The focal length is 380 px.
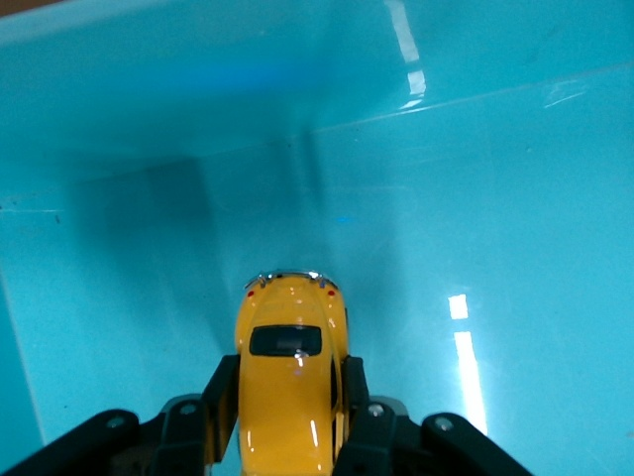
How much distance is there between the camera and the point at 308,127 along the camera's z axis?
159 mm

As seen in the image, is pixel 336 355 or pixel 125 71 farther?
pixel 336 355

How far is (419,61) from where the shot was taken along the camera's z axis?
4.76 inches

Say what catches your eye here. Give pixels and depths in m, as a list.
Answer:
- car (291, 382): 0.135 m

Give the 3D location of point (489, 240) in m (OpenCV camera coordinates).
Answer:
(0.071, 0.000, 0.160)

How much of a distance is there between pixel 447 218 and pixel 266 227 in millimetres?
77

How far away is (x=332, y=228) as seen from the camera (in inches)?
6.54

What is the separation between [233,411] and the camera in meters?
0.14

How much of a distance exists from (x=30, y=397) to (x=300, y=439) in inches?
5.72

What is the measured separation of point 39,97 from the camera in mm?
105

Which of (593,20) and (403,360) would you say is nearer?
(593,20)

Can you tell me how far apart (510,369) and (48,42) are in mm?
193

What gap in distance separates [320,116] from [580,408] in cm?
16.6

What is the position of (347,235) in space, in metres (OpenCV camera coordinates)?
(0.012, -0.002, 0.166)

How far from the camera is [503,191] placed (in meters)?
0.16

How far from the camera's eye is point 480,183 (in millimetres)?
159

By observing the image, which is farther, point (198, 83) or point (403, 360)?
point (403, 360)

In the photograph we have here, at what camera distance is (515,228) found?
0.16m
